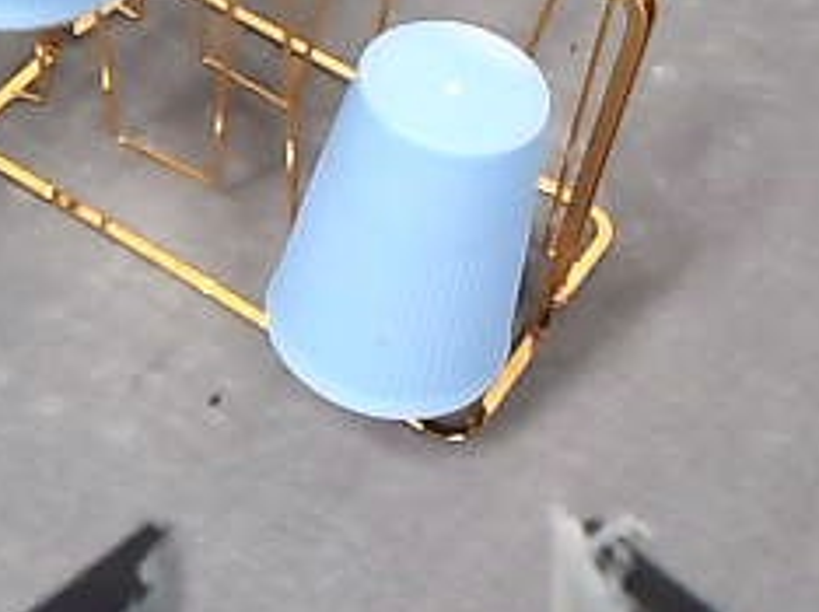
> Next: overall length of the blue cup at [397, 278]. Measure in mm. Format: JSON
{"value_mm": 126}
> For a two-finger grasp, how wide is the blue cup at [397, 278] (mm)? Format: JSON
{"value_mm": 66}
